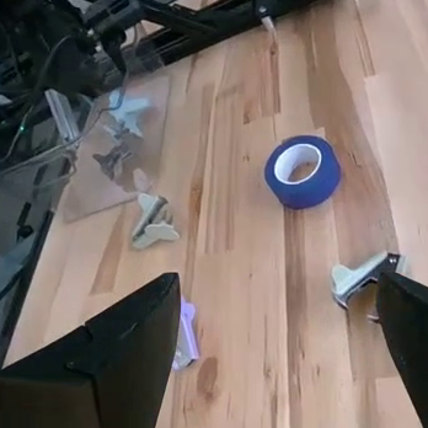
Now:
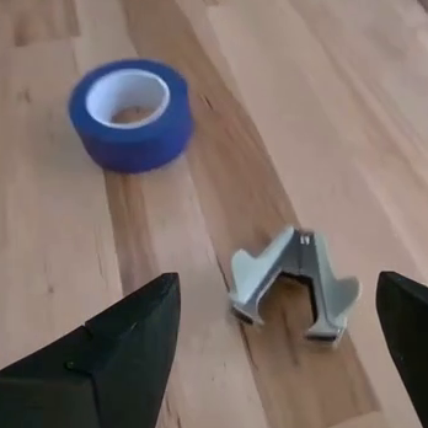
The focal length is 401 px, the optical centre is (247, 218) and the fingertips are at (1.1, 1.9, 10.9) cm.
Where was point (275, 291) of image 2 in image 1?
[368, 290]
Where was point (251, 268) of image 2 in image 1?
[347, 275]
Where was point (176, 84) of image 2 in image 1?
[326, 152]
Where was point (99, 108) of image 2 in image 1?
[280, 171]
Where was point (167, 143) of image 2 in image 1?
[319, 191]
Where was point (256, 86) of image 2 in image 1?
[391, 143]
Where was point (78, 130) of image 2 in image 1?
[269, 185]
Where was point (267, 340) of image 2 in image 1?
[361, 318]
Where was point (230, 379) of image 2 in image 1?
[334, 338]
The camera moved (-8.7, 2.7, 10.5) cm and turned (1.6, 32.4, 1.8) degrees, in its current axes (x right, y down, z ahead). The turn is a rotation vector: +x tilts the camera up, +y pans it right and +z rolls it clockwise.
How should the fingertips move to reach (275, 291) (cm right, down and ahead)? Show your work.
In image 1: (368, 290)
Lens distortion: small
Without the rotation = (368, 290) rotated by (-1.6, -32.4, -1.8) degrees = (137, 301)
Parallax in x = 137 - 275 = -138 px
Pixels from centre = 137 - 247 = -110 px
Depth = (focal length * move right - pixels from centre * move ahead) / parallax = (401 * (-8.7) - (-110) * 10.5) / (-138) = (-3488.7 - (-1155)) / (-138) = -2333.7 / (-138) = 16.9 cm
Right of the camera = (x - centre x) * depth / focal length = (275 - 247) * 16.9 / 401 = 1.2 cm
Down from the camera = (y - centre y) * depth / focal length = (291 - 218) * 16.9 / 401 = 3.1 cm
From the fingertips = (right, down, depth) - fingertips = (1.2, 3.1, 16.9) - (1.1, 1.9, 10.9) = (0.1, 1.2, 6.0) cm
Between the fingers? no
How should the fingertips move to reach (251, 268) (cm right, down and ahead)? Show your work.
In image 1: (347, 275)
Lens distortion: small
Without the rotation = (347, 275) rotated by (-1.6, -32.4, -1.8) degrees = (116, 289)
Parallax in x = 116 - 251 = -135 px
Pixels from centre = 116 - 247 = -131 px
Depth = (focal length * move right - pixels from centre * move ahead) / parallax = (401 * (-8.7) - (-131) * 10.5) / (-135) = (-3488.7 - (-1375.5)) / (-135) = -2113.2 / (-135) = 15.7 cm
Right of the camera = (x - centre x) * depth / focal length = (251 - 247) * 15.7 / 401 = 0.2 cm
Down from the camera = (y - centre y) * depth / focal length = (268 - 218) * 15.7 / 401 = 2.0 cm
From the fingertips = (right, down, depth) - fingertips = (0.2, 2.0, 15.7) - (1.1, 1.9, 10.9) = (-0.9, 0.1, 4.8) cm
Between the fingers? no
